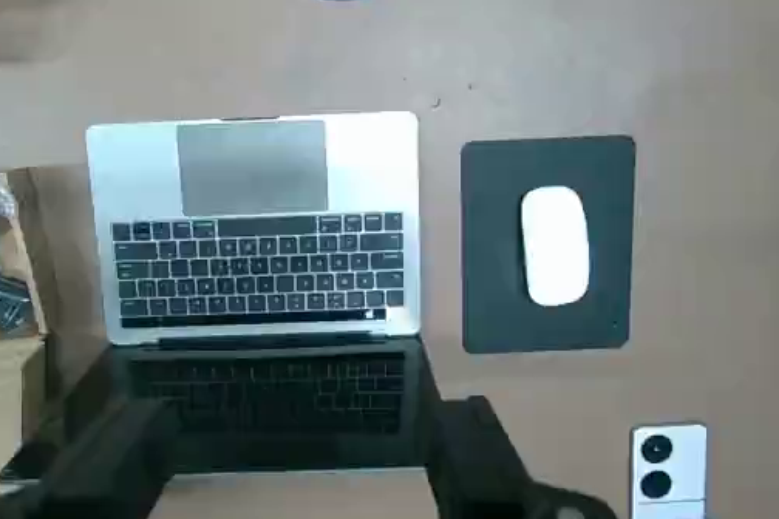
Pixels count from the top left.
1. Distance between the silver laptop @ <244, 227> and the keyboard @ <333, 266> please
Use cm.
Somewhere around 9.1 centimeters.
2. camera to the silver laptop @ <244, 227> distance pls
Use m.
Approximately 0.562 meters.
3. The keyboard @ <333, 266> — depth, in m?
I'd estimate 0.569 meters.
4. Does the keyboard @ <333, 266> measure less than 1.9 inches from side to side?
no
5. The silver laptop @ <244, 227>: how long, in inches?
Best guess, 12.0 inches.
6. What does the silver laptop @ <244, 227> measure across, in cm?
20.5 centimeters
